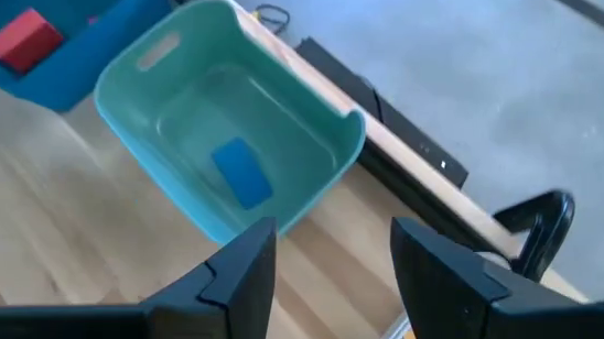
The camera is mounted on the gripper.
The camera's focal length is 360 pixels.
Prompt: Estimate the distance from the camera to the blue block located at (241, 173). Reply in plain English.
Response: 0.339 meters.

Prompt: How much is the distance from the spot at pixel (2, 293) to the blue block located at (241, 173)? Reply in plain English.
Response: Around 0.246 meters, point to point.

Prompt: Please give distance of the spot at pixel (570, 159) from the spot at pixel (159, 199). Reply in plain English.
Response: Around 1.380 meters, point to point.

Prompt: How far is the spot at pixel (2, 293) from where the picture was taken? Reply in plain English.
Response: It's 0.326 meters away.

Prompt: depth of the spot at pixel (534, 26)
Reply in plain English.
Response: Somewhere near 1.389 meters.

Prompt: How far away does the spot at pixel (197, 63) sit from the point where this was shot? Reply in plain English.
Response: 0.362 meters or so.

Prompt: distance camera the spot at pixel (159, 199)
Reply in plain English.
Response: Approximately 0.348 meters.

